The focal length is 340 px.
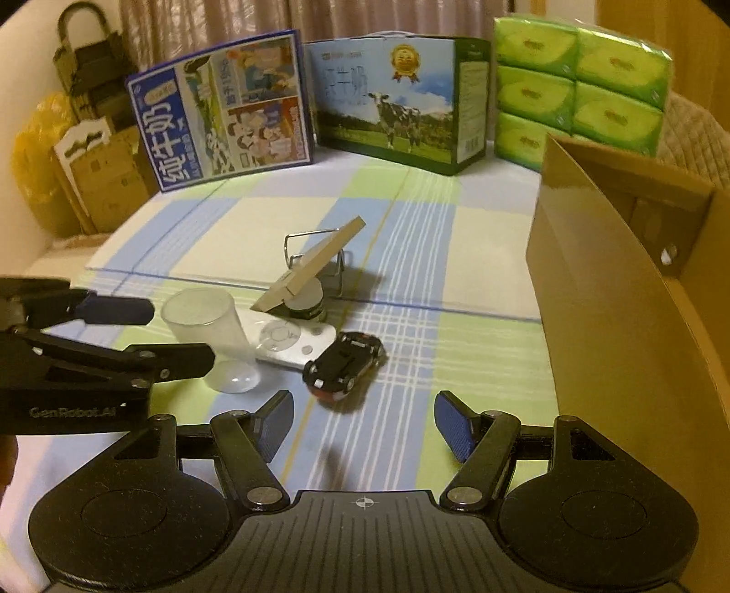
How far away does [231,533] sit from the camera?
0.047 m

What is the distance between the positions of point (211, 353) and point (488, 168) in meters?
0.461

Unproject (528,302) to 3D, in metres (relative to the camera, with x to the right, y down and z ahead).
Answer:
(0.140, -0.012, 0.266)

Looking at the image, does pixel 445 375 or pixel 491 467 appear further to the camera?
pixel 445 375

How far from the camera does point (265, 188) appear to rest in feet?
1.488

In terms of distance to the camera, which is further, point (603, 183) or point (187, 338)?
point (603, 183)

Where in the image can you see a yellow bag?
(32, 151)

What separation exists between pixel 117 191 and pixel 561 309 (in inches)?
51.45

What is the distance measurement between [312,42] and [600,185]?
46.5 centimetres

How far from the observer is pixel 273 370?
238 mm

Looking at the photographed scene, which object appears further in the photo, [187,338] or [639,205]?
[639,205]

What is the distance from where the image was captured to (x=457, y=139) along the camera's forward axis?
0.401 metres

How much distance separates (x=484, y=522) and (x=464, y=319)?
0.218 m

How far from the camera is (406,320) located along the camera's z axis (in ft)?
0.860

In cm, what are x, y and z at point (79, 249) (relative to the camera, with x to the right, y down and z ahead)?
(-115.1, -26.9, 101.0)

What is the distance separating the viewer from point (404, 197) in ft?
1.310

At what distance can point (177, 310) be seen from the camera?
0.190 m

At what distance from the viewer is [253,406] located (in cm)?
21.8
